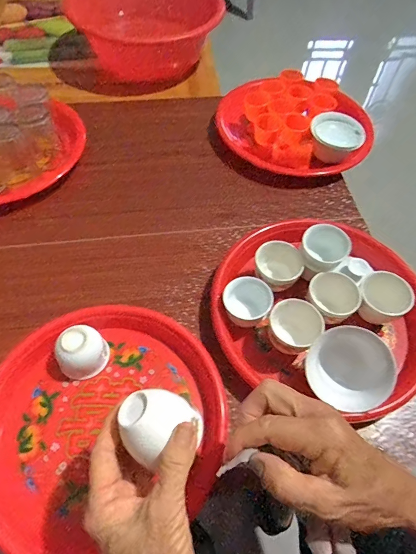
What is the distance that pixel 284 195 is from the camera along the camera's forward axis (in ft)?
1.800

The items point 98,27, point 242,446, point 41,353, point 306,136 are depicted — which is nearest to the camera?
point 242,446

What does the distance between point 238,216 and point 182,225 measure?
0.270ft

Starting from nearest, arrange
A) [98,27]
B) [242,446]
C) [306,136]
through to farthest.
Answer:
[242,446]
[306,136]
[98,27]

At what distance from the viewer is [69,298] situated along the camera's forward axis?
0.450m

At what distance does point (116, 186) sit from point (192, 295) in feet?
0.683

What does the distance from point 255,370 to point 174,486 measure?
179 millimetres

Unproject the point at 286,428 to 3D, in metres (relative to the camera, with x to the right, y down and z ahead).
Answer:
(0.052, 0.101, 0.245)

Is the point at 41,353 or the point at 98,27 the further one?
the point at 98,27

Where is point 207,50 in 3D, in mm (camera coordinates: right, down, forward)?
(0, -481, 779)

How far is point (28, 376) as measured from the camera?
0.393 meters

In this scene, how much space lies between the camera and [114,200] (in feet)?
1.762

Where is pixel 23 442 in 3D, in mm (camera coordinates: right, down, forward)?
(-182, 164, 363)

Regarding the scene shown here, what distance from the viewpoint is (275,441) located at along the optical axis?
0.244 metres

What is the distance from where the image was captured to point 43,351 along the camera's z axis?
16.01 inches

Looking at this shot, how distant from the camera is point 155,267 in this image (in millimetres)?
482

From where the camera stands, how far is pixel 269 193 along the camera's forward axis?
1.805 ft

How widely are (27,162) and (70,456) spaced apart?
1.380 ft

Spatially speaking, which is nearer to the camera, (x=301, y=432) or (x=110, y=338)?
(x=301, y=432)

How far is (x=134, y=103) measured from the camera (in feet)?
1.975

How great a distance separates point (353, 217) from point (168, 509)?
1.474 ft

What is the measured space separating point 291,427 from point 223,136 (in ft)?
1.550

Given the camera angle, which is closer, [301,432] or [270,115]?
[301,432]
